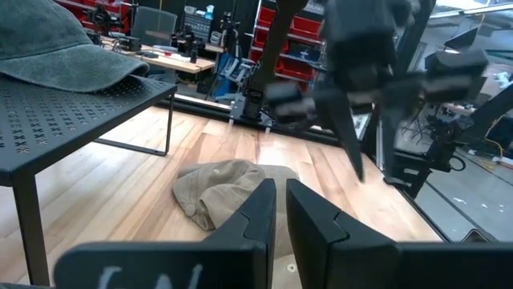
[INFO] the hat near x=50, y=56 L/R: left
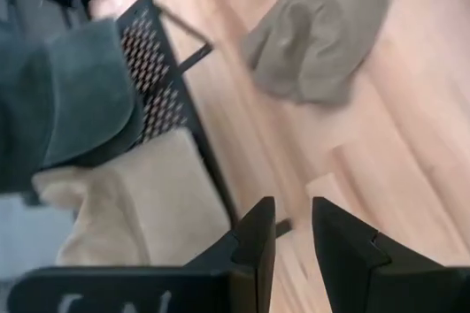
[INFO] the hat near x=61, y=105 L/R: left
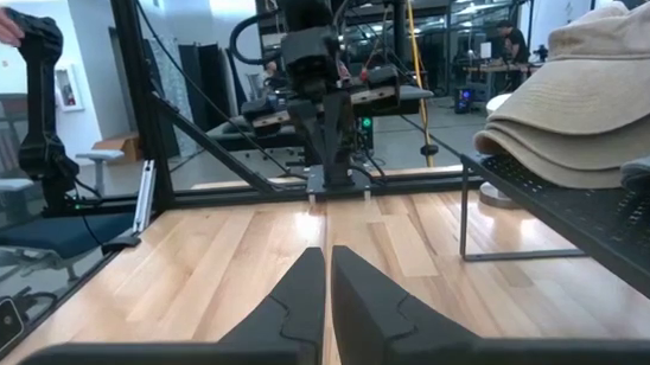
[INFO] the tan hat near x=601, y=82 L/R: right
